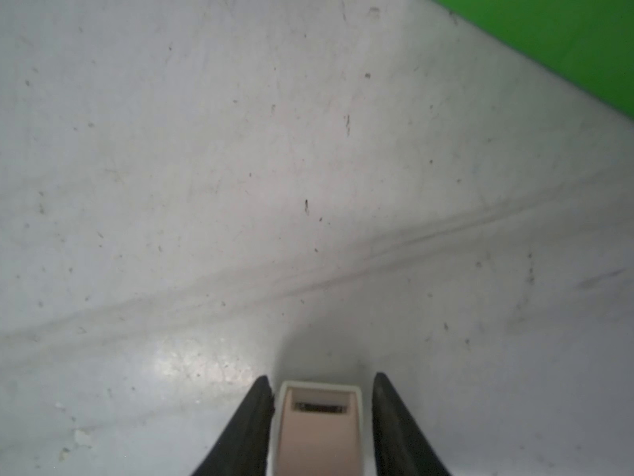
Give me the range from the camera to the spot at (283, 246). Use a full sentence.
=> In this image, the depth of the spot at (283, 246) is roughly 101 millimeters.
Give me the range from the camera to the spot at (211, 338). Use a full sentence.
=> In this image, the depth of the spot at (211, 338) is roughly 105 millimeters.
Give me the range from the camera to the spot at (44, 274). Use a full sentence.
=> In this image, the depth of the spot at (44, 274) is roughly 109 millimeters.
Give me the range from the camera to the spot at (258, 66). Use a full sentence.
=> In this image, the depth of the spot at (258, 66) is roughly 99 millimeters.
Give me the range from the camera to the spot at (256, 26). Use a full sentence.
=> In this image, the depth of the spot at (256, 26) is roughly 99 millimeters.
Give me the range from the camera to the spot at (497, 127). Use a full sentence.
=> In this image, the depth of the spot at (497, 127) is roughly 93 millimeters.
